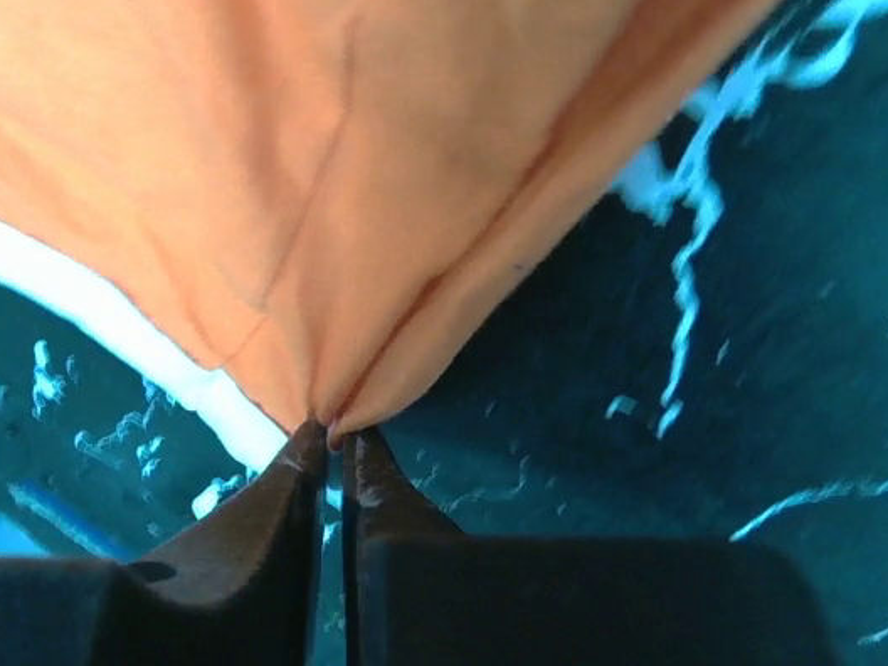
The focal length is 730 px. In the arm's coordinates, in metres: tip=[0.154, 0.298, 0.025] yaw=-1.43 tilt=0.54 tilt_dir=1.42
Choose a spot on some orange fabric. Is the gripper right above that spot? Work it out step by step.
Orange fabric: pixel (308, 128)
Where the gripper would land: (348, 417)
Offset right in the picture ≈ -0.005 m
Offset up in the picture ≈ 0.062 m
Picture right, in the arm's axes = (cos(yaw), sin(yaw)) = (cos(-1.43), sin(-1.43)) = (0.140, -0.990)
Picture up, in the arm's axes = (-sin(yaw), cos(yaw)) = (0.990, 0.140)
Move = offset right * picture right + offset up * picture up = -0.005 * (0.140, -0.990) + 0.062 * (0.990, 0.140) = (0.061, 0.014) m
Target = tip + move = (0.154, 0.298) + (0.061, 0.014) = (0.215, 0.312) m
Distance to move = sqrt(0.061^2 + 0.014^2) = 0.063 m
Lined up (within 0.02 m)? 0.063 >= 0.02, so no
